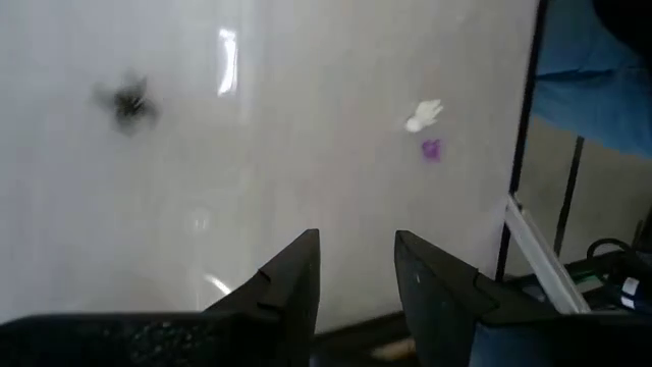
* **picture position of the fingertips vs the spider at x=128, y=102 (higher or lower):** lower
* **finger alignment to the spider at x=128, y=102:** left: 128 mm / up: 36 mm
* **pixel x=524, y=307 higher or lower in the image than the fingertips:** lower
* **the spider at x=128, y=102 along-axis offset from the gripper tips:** 100 mm
